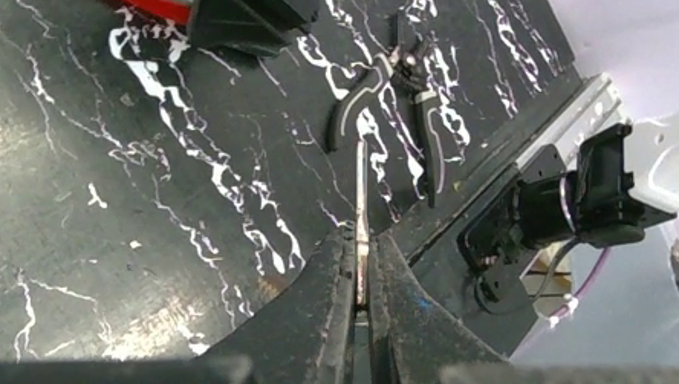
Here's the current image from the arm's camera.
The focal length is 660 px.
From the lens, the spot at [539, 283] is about 63.3 cm away.
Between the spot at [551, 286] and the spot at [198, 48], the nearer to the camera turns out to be the spot at [198, 48].
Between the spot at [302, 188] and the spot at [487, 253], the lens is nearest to the spot at [302, 188].
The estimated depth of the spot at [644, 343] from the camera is 74.5 cm.
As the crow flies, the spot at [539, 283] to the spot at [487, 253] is 8.5 cm.
